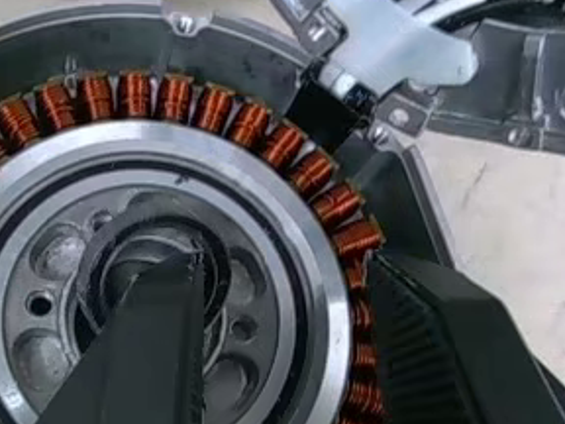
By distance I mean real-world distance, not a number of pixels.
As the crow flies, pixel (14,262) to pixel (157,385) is 4.3cm.
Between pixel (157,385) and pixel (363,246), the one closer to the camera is pixel (157,385).
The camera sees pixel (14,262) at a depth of 10.1cm.
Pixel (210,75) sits 11.4cm from the camera.
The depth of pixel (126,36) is 11.1cm.
